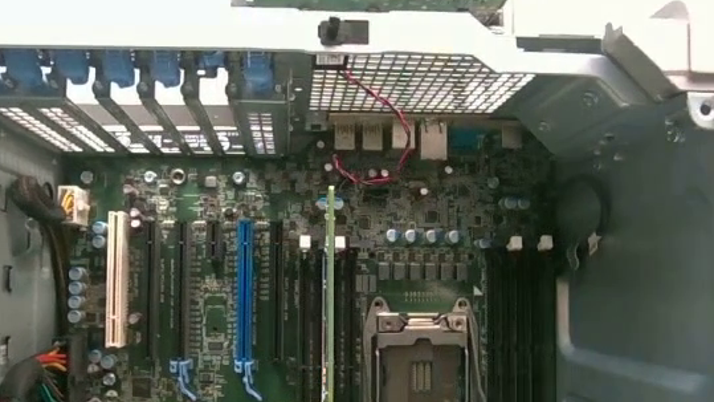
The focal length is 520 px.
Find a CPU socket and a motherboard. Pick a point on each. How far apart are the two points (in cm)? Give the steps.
CPU socket: at (420, 357), depth ≈ 34.1 cm
Motherboard: at (306, 304), depth ≈ 34.1 cm
Difference in the image plane ≈ 8.2 cm
Depth difference = 34.1 - 34.1 = 0.0 cm
Distance = √(difference in the image plane² + depth difference²) = √(8.2² + 0.0²) = 8.2 cm
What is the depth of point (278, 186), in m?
0.347
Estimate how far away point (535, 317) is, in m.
0.347
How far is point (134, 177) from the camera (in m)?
0.345
